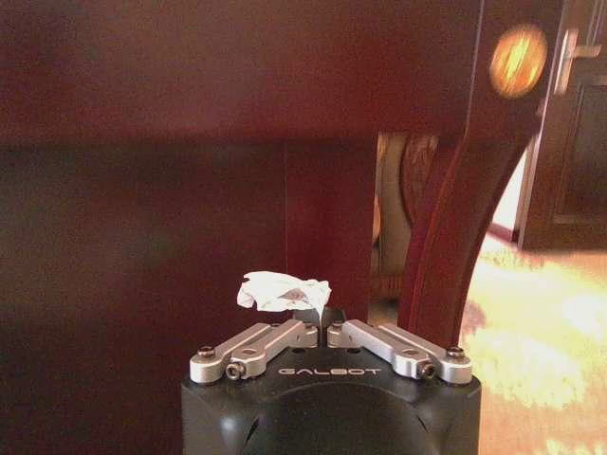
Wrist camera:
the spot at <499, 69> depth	289 mm
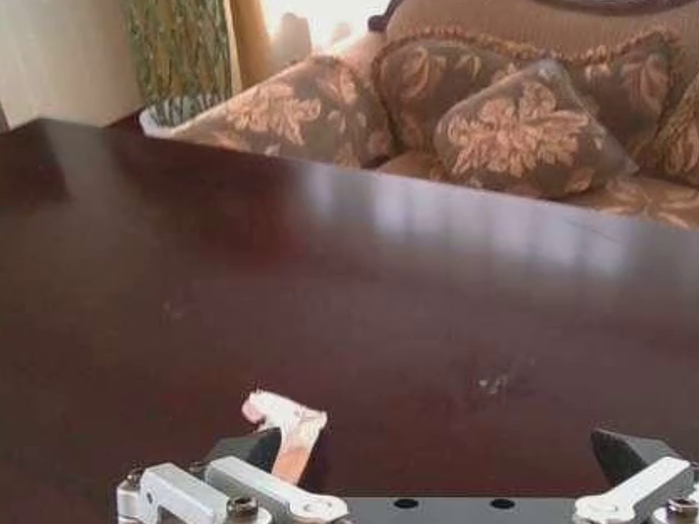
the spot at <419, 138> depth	1577 mm
